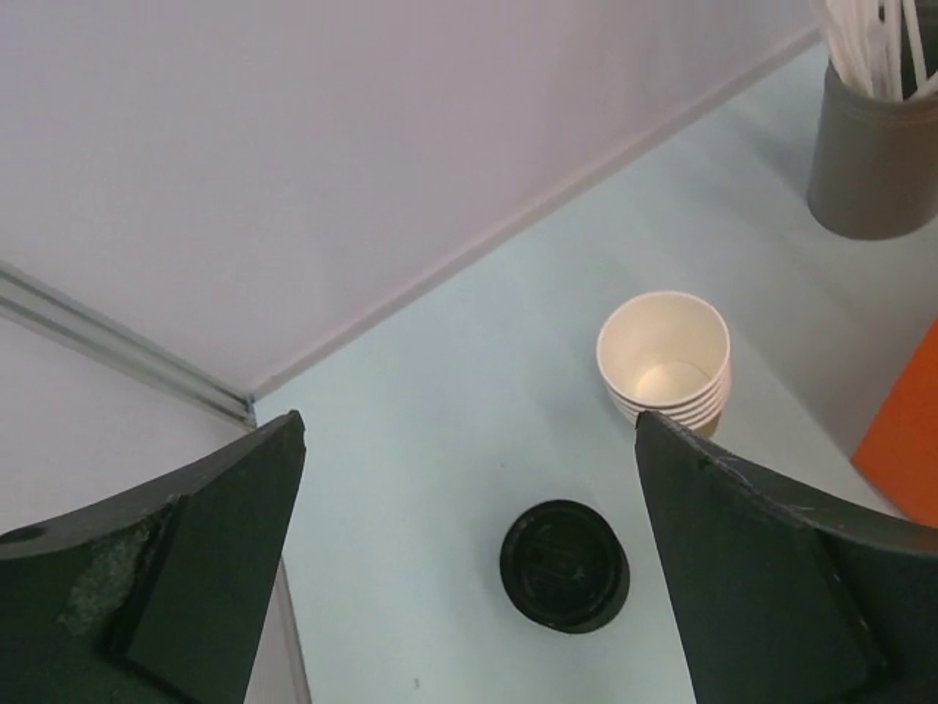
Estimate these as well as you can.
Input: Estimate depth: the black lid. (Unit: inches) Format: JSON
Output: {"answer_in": 16.7}
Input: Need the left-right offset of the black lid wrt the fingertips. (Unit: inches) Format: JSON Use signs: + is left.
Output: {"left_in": -2.7}
